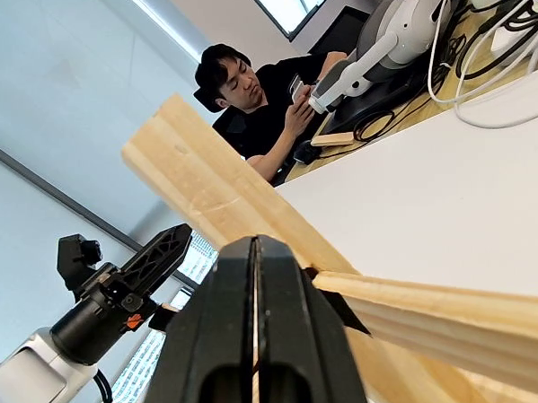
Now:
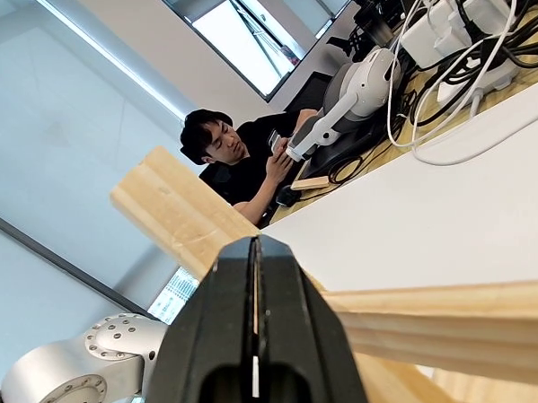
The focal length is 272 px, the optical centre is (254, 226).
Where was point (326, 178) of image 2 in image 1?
[351, 134]
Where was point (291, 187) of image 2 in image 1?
[311, 142]
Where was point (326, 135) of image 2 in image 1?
[356, 85]
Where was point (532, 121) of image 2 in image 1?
out of view
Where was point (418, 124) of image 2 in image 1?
[466, 77]
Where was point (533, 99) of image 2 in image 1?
out of view
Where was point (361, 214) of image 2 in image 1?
[386, 178]
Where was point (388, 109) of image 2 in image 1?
[431, 57]
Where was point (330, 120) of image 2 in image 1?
[361, 67]
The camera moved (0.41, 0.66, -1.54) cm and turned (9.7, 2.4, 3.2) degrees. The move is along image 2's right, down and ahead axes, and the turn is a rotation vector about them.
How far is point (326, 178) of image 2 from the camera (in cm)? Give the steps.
In image 1: (351, 134)
Lens distortion: small
Without the rotation = (351, 134) rotated by (-9.7, -2.4, -3.2) degrees = (331, 179)
Parallax in x = 331 - 326 = 5 px, too small to triangulate
Estimated depth ≈ 59.8 cm
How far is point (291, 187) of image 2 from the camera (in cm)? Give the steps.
In image 1: (311, 142)
Lens distortion: small
Without the rotation = (311, 142) rotated by (-9.7, -2.4, -3.2) degrees = (294, 188)
Parallax in x = 294 - 291 = 3 px, too small to triangulate
Estimated depth ≈ 68.2 cm
